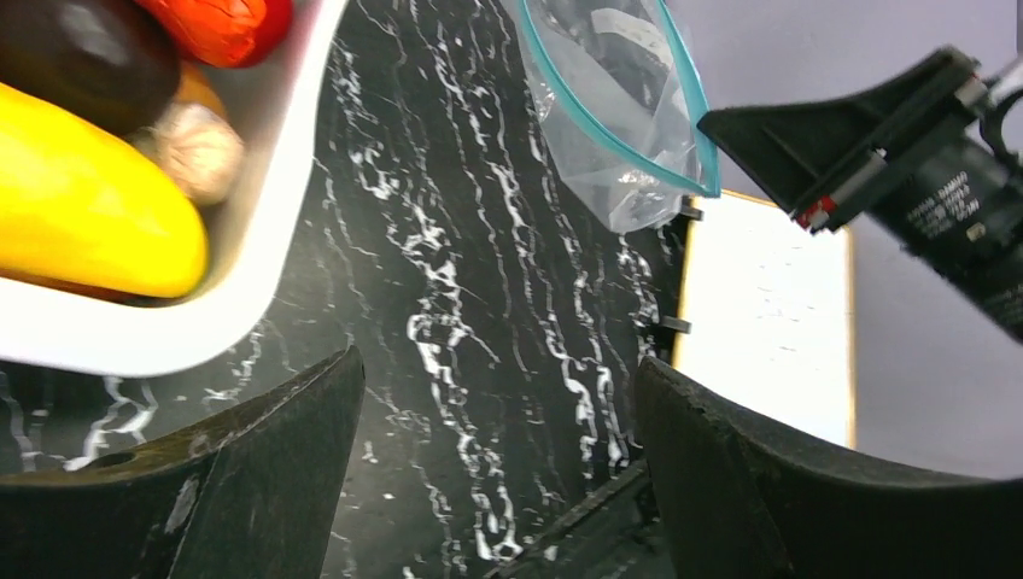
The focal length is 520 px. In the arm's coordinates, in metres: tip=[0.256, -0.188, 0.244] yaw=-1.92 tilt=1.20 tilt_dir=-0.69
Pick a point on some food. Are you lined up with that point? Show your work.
Food: pixel (100, 223)
Where the gripper would land if it went straight down: (257, 381)
Gap right in the picture ~ -0.093 m
Gap up in the picture ~ 0.047 m
Picture right, in the arm's axes = (cos(yaw), sin(yaw)) = (cos(-1.92), sin(-1.92)) = (-0.342, -0.940)
Picture up, in the arm's axes = (-sin(yaw), cos(yaw)) = (0.940, -0.342)
Move = gap right * picture right + gap up * picture up = -0.093 * (-0.342, -0.940) + 0.047 * (0.940, -0.342) = (0.076, 0.071) m
Target = tip + move = (0.256, -0.188) + (0.076, 0.071) = (0.332, -0.117) m
Length of the move = sqrt(0.076**2 + 0.071**2) = 0.104 m
Lined up (within 0.02 m)? 0.104 >= 0.02, so no
